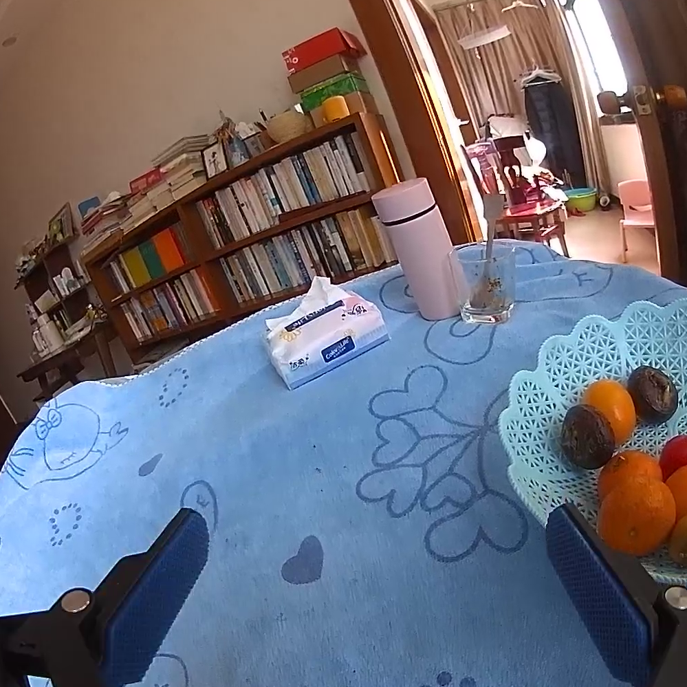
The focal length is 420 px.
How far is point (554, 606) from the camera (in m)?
0.178
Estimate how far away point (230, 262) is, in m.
1.597
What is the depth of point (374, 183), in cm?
126.4
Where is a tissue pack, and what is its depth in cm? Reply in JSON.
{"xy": [324, 343], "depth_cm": 44.5}
